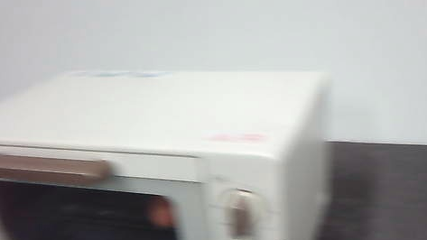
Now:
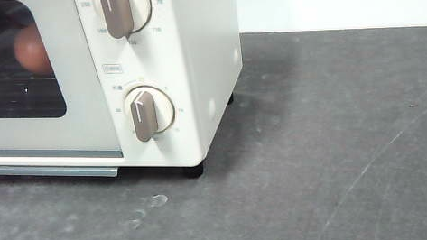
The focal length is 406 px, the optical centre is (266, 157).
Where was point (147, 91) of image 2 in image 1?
out of view
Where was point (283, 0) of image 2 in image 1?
[364, 116]
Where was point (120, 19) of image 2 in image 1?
[238, 227]
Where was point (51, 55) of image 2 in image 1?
[180, 231]
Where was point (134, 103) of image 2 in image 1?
out of view
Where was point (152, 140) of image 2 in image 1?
out of view
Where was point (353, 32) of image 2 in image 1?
out of view
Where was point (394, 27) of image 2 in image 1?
out of view
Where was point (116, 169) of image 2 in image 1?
out of view
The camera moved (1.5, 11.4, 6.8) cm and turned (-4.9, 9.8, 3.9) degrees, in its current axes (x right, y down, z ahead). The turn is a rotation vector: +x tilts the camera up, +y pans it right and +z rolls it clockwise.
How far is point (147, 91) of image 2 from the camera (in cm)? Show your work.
Same point in image 1: out of view, so can't triangulate
Estimated depth ≈ 28.6 cm
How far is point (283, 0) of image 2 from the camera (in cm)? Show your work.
Same point in image 1: (364, 116)
Lens distortion: small
Corrected for the turn = (364, 116) rotated by (4.9, -9.8, -3.9) degrees = (289, 78)
Disparity in y = 78 - 0 = 78 px
Pixels from centre = 78 - 157 = -79 px
Depth = (focal length × move down - pixels from centre × move ahead) / disparity = (406 × 11.4 - (-79) × 6.8) / 78 = (4628.4 - (-537.2)) / 78 = 5165.6 / 78 = 66.2 cm
